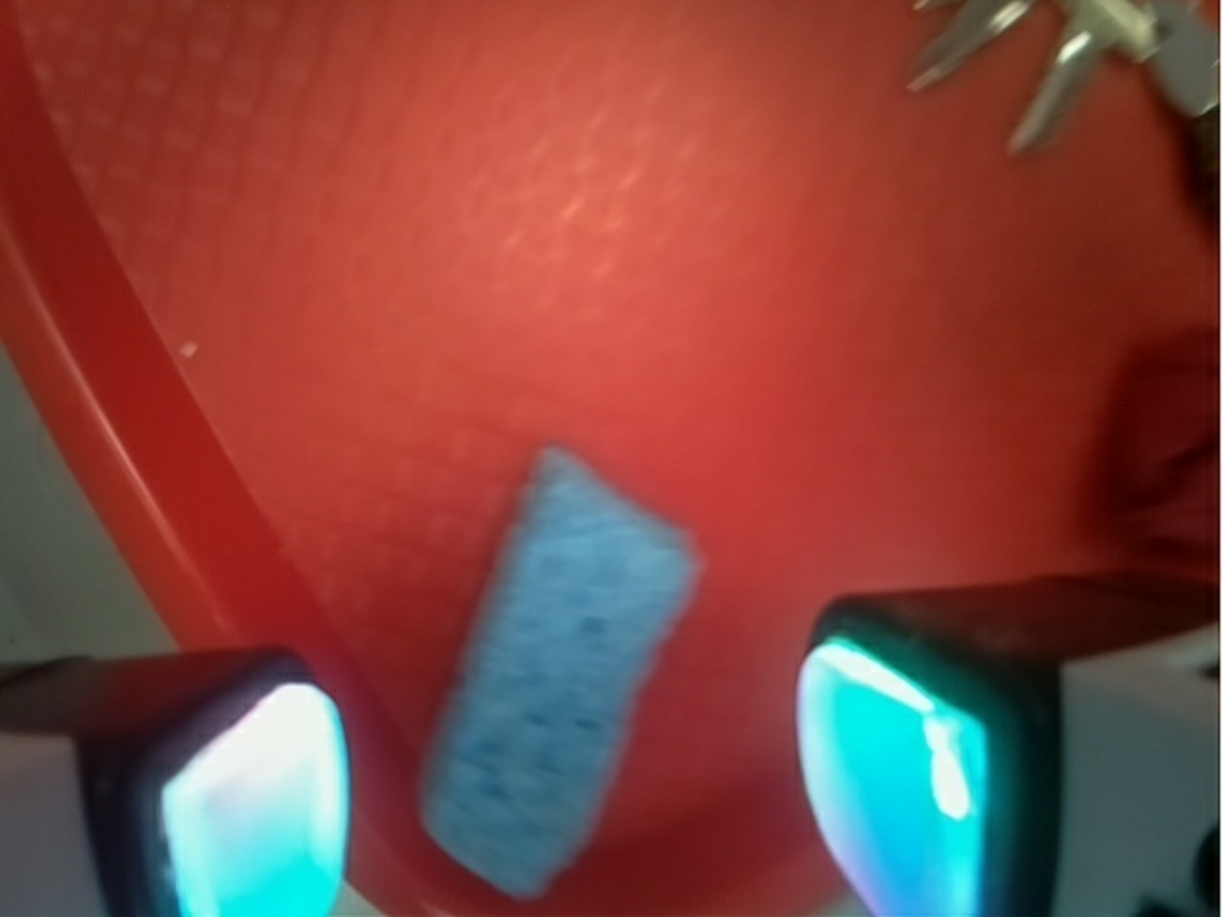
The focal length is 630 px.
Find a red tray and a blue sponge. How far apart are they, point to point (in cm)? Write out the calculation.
Red tray: pixel (340, 256), depth ≈ 10.9 cm
Blue sponge: pixel (596, 577), depth ≈ 9.6 cm
Difference across the image ≈ 7.0 cm
Depth difference = 10.9 - 9.6 = 1.3 cm
Distance = sqrt(difference across the image^2 + depth difference^2) = sqrt(7.0^2 + 1.3^2) = 7.1 cm
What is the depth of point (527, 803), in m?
0.10
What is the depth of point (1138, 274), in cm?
12.0
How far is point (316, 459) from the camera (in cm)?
11.2
